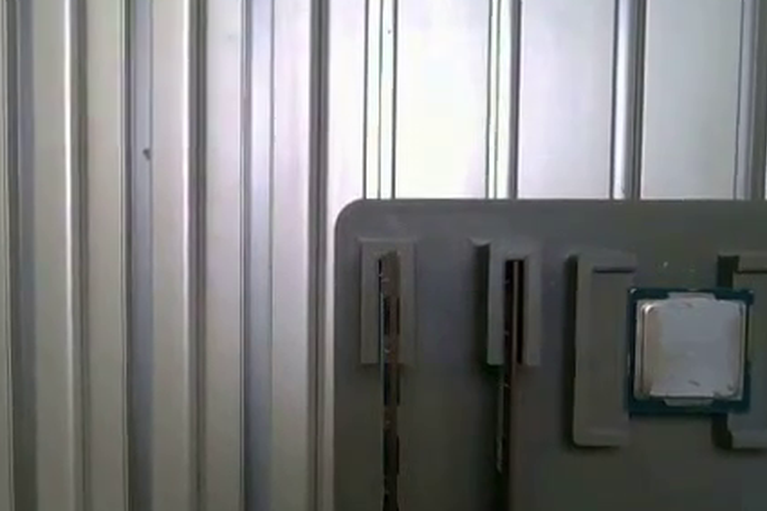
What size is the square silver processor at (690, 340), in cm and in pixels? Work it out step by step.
Actual size ≈ 3.3 cm
Edge pixels: (690, 293), (690, 403)
Size in the image = 403 - 293 = 110 px
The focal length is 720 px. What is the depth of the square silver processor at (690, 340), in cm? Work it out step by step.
Distance from the camera = focal length · actual size / size in the image = 720 · 3.3 / 110 = 21.6 cm
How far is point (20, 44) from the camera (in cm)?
23.5
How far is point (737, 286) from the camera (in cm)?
21.1
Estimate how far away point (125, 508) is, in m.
0.24
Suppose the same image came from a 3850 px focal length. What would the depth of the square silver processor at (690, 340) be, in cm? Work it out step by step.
Distance from the camera = focal length · actual size / size in the image = 3850 · 3.3 / 110 = 115.5 cm
